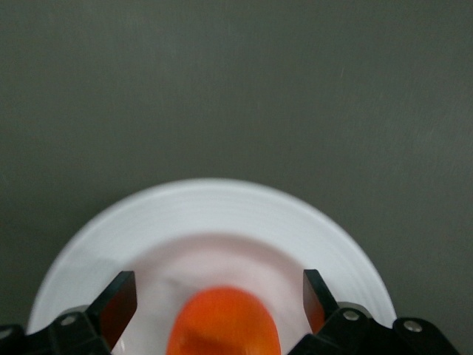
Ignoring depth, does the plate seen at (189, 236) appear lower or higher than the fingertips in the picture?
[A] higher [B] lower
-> A
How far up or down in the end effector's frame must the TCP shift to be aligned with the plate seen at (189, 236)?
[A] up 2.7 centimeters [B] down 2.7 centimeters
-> A
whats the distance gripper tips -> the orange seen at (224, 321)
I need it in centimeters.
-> 1.7 centimeters
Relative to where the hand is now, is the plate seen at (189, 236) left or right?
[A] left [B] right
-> A
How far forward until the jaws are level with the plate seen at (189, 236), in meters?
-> 0.013 meters
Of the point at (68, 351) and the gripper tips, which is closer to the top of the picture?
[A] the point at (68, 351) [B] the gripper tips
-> B
